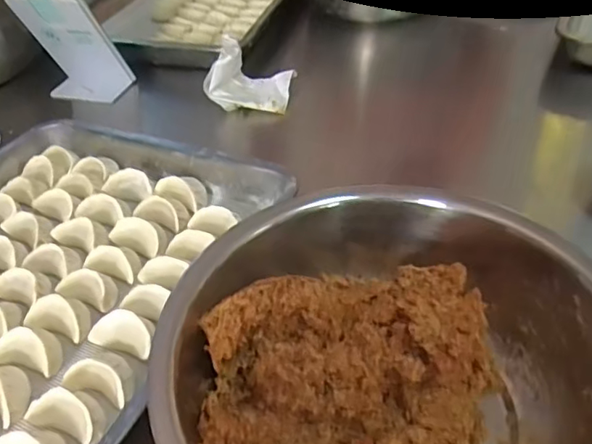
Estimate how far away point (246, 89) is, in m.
0.665
